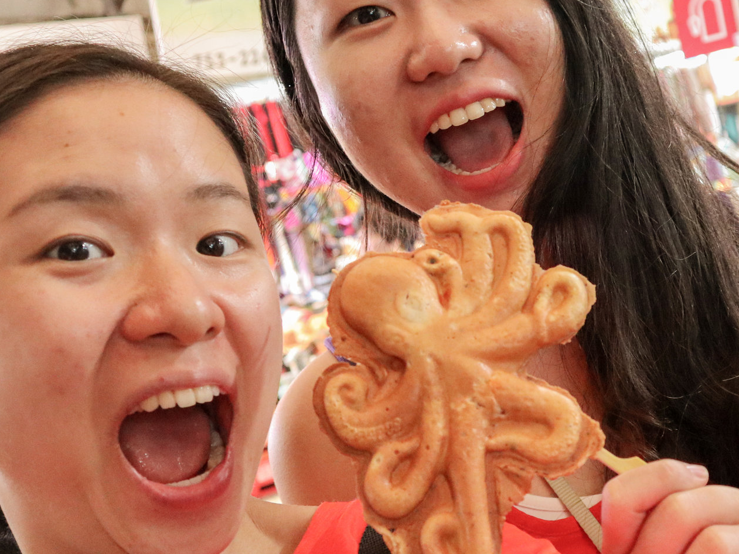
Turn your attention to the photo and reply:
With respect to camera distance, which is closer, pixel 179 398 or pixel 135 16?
pixel 179 398

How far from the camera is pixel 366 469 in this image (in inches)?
39.1

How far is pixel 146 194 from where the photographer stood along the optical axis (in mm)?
1097

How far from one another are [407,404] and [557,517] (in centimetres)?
37

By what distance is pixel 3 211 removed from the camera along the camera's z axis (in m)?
1.10

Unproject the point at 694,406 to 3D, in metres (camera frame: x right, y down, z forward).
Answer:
(0.48, 0.19, 1.35)

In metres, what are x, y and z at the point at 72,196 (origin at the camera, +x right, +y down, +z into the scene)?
(-0.32, -0.09, 1.08)

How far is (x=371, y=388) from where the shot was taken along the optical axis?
104 cm

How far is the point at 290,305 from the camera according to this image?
19.6ft

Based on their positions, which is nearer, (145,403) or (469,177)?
(145,403)

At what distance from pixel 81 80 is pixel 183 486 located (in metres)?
0.50

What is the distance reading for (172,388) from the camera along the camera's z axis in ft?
3.53

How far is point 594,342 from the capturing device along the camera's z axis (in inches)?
55.6

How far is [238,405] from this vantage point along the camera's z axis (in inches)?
45.9

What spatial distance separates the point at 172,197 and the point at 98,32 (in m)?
0.43

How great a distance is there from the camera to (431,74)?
139 centimetres

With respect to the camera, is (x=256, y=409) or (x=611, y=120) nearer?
(x=256, y=409)

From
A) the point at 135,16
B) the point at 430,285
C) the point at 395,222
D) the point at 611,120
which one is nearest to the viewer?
the point at 430,285

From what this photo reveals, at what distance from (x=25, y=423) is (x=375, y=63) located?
2.26ft

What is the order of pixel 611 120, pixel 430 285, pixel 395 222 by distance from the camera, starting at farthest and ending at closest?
pixel 395 222
pixel 611 120
pixel 430 285

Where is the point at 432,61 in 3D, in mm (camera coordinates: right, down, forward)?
(92, -313, 1356)

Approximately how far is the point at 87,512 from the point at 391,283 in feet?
1.40

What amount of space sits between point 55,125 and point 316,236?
195 inches
